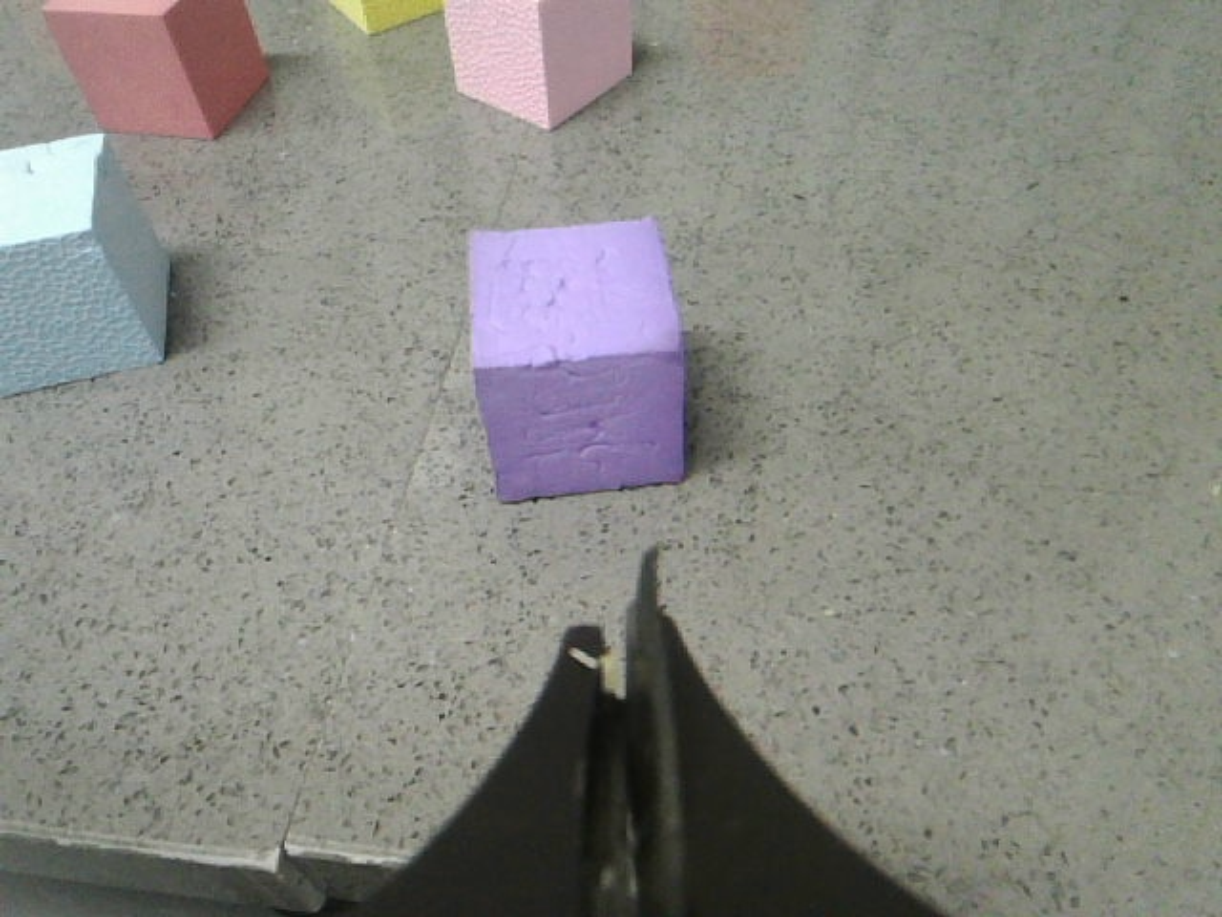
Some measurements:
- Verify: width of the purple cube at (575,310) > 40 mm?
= yes
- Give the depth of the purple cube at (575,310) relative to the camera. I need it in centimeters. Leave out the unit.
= 26.3
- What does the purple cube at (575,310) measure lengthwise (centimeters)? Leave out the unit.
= 8.1
